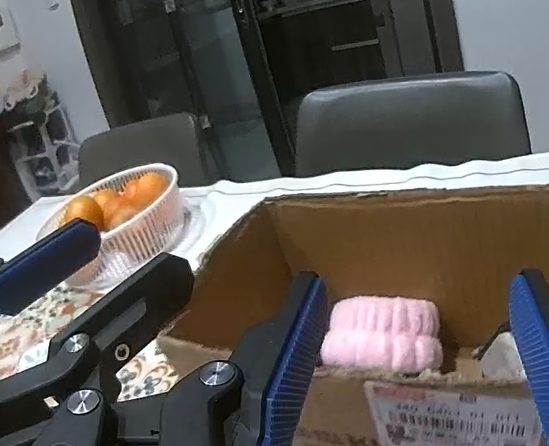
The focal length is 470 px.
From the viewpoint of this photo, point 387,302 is 12.3 inches away.
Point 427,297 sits 12.8 inches from the camera.
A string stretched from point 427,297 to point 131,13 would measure 75.6 inches.
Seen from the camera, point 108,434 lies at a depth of 3.3 inches.
